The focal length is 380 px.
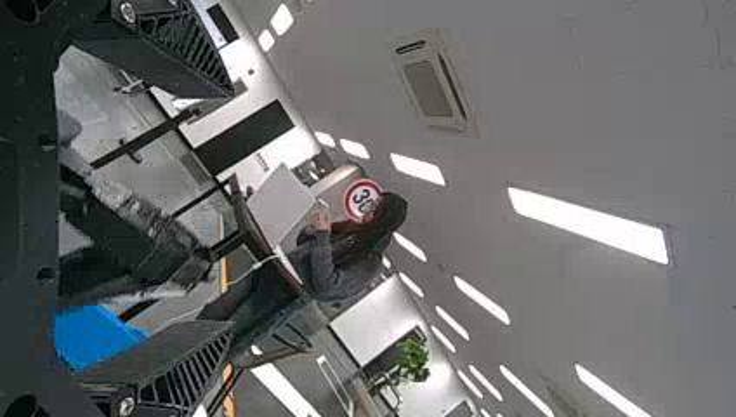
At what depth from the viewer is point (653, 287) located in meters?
2.47

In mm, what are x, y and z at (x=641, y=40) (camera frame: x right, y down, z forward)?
(1190, -738, 1655)

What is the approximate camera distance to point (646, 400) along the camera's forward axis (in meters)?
3.32

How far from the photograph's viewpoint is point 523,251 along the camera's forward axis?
3.77 metres

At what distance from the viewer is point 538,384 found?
17.733ft

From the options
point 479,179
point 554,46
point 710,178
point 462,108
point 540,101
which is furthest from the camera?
point 479,179

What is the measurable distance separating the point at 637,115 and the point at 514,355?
463.7 centimetres

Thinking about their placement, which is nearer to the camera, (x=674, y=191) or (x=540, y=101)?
(x=674, y=191)

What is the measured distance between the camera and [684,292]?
2253mm

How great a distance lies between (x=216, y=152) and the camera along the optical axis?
8.47 m

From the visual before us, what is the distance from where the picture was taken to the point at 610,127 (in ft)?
6.71

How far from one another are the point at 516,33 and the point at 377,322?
8.38 m

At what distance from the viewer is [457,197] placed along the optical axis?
438.1 cm

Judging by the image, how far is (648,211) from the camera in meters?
2.14

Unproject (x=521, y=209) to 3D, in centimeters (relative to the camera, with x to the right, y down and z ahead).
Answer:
(128.7, 2.0, 326.1)

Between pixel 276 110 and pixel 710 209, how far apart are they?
828.9 cm

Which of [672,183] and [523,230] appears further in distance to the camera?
[523,230]

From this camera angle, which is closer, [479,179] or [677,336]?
[677,336]

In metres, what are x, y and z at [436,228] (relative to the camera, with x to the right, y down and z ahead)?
(0.943, 0.319, 5.615)

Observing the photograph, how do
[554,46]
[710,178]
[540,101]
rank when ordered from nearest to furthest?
1. [710,178]
2. [554,46]
3. [540,101]

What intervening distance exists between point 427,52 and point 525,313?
325.8 centimetres

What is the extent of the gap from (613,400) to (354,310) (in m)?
6.58

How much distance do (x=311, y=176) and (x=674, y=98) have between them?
25.552 ft
